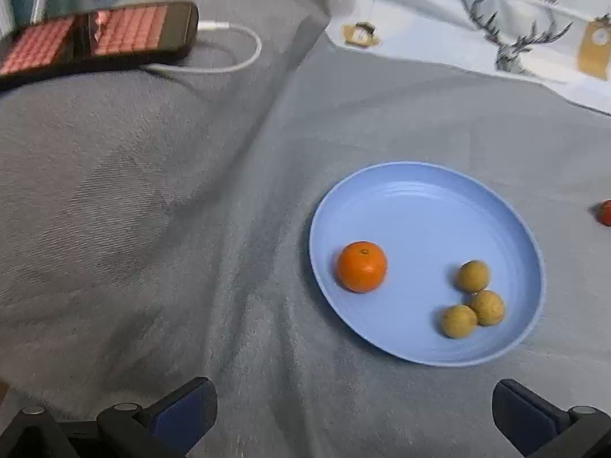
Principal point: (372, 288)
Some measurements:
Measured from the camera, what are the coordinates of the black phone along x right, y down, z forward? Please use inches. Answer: [-5.8, -6.2, 8.4]
